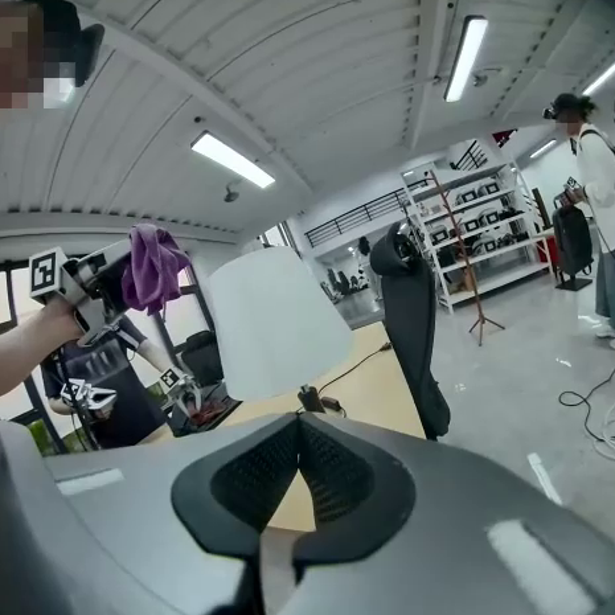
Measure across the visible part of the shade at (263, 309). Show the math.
Actual size ≈ 16.7 cm
Opposite edges: (238, 258), (301, 384)
Size in pixels = √((301 − 238)² + (384 − 258)²) = 141 px
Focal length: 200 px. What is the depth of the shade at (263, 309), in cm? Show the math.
Distance from the camera = focal length × actual size ÷ size in pixels = 200 × 16.7 ÷ 141 = 23.7 cm
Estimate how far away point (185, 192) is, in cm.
219.0
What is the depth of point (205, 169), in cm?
196.7
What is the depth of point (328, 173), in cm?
307.5
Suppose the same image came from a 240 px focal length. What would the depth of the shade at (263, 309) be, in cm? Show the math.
Distance from the camera = focal length × actual size ÷ size in pixels = 240 × 16.7 ÷ 141 = 28.4 cm
